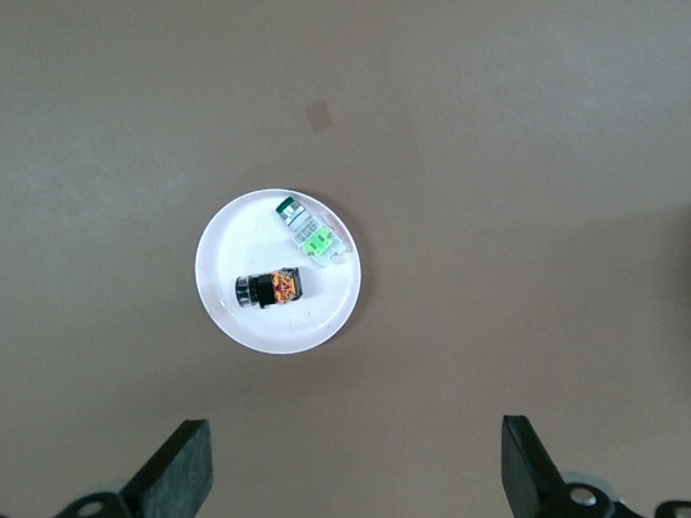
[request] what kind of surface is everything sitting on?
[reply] A plain, smooth grayish-brown surface
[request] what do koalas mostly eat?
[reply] Koalas mostly eat eucalyptus leaves.
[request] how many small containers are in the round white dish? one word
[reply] Two
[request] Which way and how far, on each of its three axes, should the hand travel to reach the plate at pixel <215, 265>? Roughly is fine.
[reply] Head 7in left, 0in up and 16in forward.
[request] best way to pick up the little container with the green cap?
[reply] Grip it gently around the middle of its body so it doesn't roll or get crushed.
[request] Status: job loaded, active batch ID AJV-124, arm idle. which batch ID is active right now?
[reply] The active batch ID is AJV-124.
